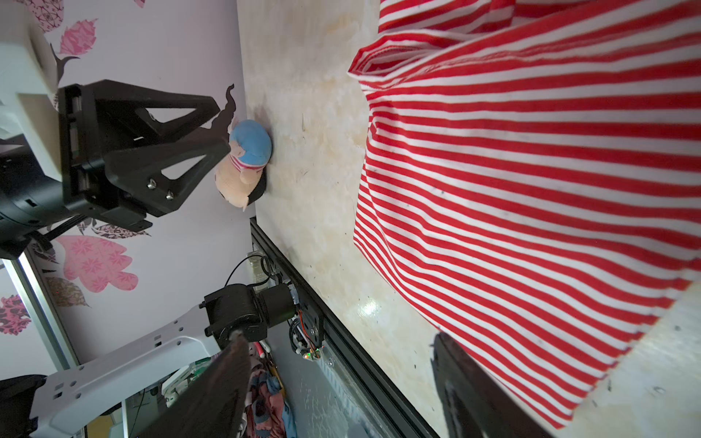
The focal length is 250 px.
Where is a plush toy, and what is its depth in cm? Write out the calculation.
Position in the image: (239, 169)
Opposite edges: (230, 202), (256, 122)
Apparent size = √((256 - 230)² + (202 - 122)²) = 84 px
True size ≈ 16.0 cm
Distance from the camera = focal length · true size / apparent size = 250 · 16.0 / 84 = 47.6 cm
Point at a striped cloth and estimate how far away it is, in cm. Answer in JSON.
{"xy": [529, 215], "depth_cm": 13.5}
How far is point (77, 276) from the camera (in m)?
0.54
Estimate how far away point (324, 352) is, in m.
0.42
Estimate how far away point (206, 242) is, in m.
0.67
